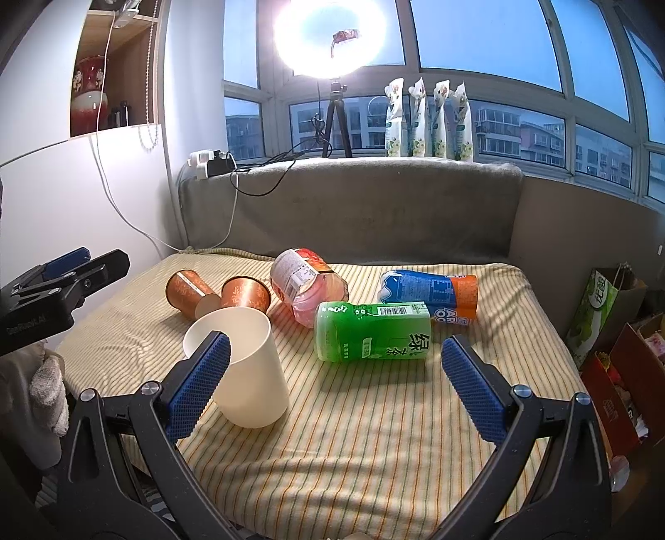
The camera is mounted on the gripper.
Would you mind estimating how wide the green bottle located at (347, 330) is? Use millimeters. 57
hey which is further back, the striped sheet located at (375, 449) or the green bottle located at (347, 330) green bottle
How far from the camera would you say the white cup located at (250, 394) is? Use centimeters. 16.9
